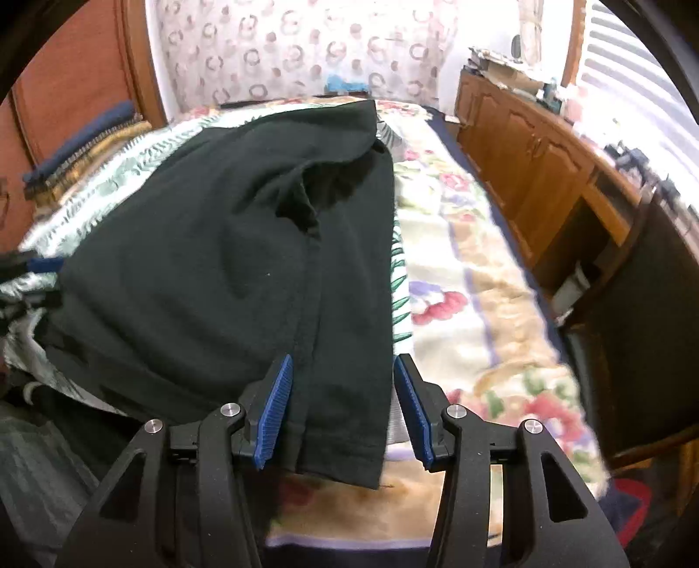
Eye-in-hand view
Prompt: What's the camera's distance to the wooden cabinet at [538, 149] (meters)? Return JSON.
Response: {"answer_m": 0.870}

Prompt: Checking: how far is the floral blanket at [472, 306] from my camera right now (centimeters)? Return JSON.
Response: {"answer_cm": 45.9}

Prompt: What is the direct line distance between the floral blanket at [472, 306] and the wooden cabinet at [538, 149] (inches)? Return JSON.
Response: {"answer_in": 40.9}

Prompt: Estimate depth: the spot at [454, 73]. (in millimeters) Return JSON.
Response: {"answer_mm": 1447}

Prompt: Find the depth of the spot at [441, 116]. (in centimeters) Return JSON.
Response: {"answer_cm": 116.4}

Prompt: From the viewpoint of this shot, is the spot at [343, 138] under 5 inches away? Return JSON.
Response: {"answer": false}

